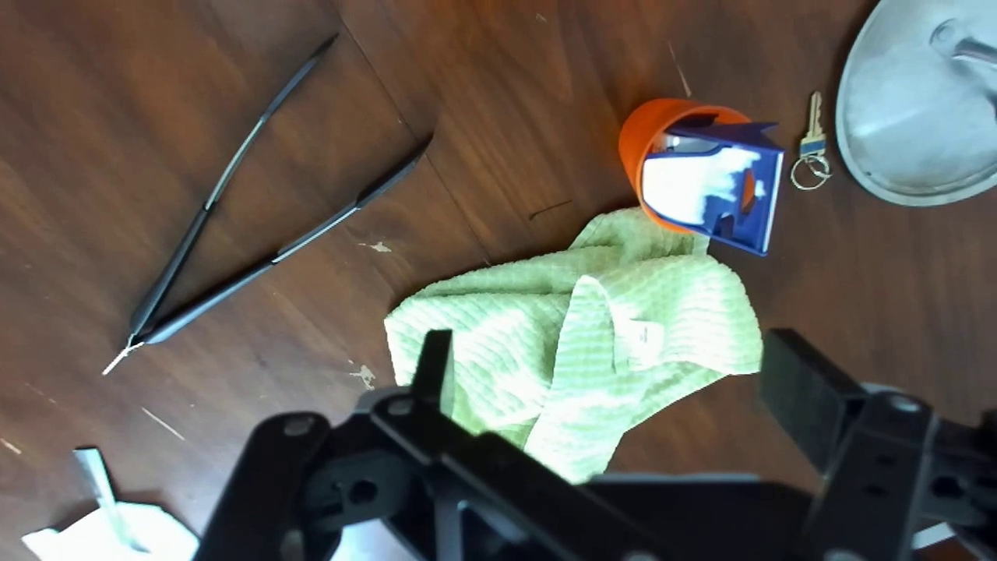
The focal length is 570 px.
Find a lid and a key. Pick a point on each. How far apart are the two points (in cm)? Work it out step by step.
Lid: at (915, 115), depth ≈ 41.9 cm
Key: at (815, 141), depth ≈ 42.4 cm
Difference across the image ≈ 7.3 cm
Depth difference = 42.4 - 41.9 = 0.5 cm
Straight-line distance = √(difference across the image² + depth difference²) = √(7.3² + 0.5²) = 7.3 cm
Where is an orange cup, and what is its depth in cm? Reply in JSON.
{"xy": [659, 114], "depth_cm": 34.6}
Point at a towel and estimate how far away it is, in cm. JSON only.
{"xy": [604, 326], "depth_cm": 41.7}
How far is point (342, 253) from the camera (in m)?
0.43
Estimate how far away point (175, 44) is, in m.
0.36
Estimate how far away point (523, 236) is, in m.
0.44
